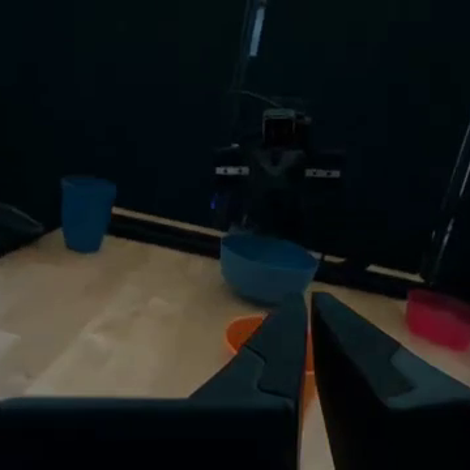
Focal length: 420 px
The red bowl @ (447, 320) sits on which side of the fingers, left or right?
Right.
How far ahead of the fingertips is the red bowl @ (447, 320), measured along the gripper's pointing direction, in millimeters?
Approx. 317 millimeters.
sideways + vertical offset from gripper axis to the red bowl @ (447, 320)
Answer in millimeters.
Right: 192 millimeters and down: 191 millimeters.
